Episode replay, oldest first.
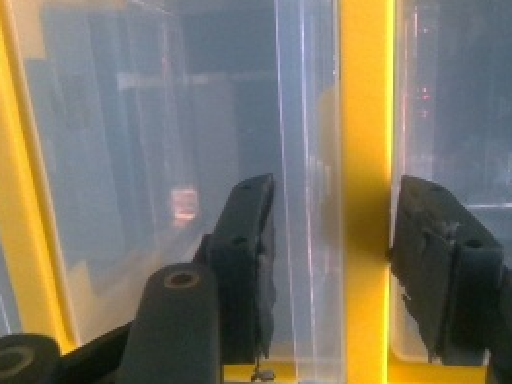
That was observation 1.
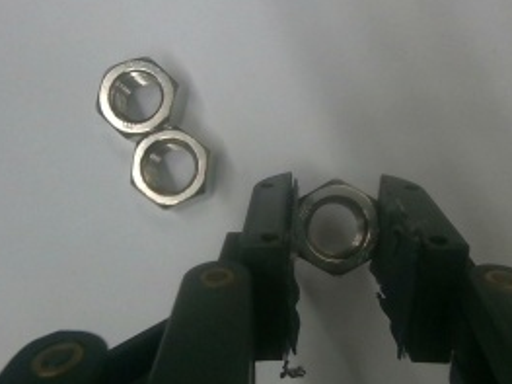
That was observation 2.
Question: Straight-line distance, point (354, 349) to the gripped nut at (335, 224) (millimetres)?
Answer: 50 millimetres

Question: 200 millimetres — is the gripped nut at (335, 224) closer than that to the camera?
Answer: Yes

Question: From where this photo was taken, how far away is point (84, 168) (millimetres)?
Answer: 130 millimetres

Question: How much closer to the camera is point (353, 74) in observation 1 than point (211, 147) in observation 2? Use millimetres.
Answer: 39 millimetres

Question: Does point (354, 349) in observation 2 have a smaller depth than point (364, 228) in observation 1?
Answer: No

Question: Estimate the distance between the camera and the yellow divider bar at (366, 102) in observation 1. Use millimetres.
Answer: 93 millimetres

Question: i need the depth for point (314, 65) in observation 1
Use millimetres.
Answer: 78 millimetres

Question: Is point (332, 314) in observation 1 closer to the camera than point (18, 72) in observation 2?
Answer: Yes

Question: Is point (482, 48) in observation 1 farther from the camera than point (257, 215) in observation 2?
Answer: Yes

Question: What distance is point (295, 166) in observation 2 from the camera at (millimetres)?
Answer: 126 millimetres

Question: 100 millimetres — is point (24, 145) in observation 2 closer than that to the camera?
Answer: No

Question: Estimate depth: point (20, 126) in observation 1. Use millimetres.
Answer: 115 millimetres

